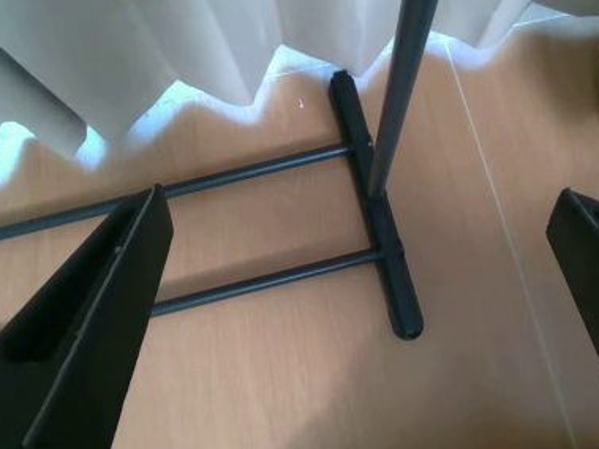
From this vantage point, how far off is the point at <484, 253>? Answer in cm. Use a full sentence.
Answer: In this image, the depth of the point at <484, 253> is roughly 72.7 cm.
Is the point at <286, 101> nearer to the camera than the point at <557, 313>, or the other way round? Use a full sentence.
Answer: Measured from the camera, the closer of the point at <557, 313> and the point at <286, 101> is the point at <557, 313>.
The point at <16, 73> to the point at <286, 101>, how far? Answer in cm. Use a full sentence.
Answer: The Euclidean distance from the point at <16, 73> to the point at <286, 101> measures 37.0 cm.
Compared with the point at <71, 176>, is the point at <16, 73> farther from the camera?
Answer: no
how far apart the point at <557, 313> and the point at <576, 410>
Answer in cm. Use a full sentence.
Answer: The 3D distance between the point at <557, 313> and the point at <576, 410> comes to 12.9 cm.
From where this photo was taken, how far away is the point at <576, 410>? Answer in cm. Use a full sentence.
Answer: The camera is separated from the point at <576, 410> by 66.4 cm.
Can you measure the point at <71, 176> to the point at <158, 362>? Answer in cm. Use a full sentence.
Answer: The point at <71, 176> and the point at <158, 362> are 31.7 cm apart.
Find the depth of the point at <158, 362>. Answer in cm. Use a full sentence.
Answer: Judging by eye, the point at <158, 362> is 72.0 cm from the camera.
